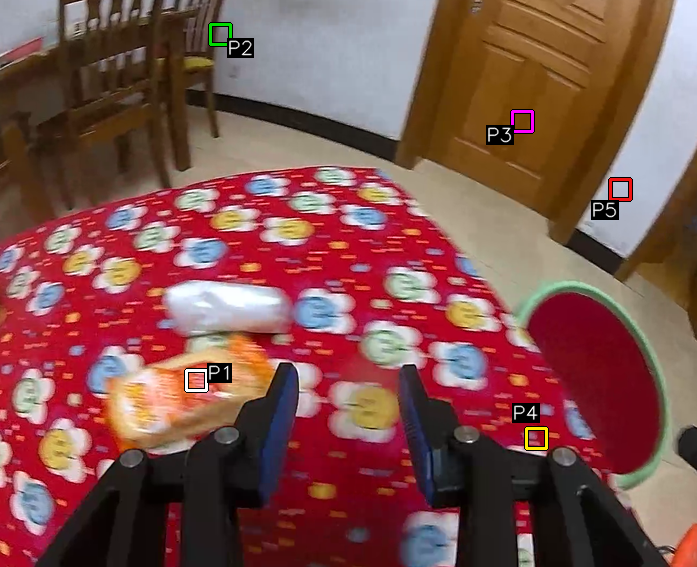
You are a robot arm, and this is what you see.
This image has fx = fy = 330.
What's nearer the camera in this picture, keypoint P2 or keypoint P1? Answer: Keypoint P1 is closest.
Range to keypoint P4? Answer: I'd estimate 170 mm.
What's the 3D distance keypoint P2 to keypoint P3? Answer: Best guess: 1803 mm.
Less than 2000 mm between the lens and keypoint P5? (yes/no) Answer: Yes.
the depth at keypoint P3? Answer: It's about 1333 mm away.
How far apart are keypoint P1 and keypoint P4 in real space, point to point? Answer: My estimate is 204 mm.
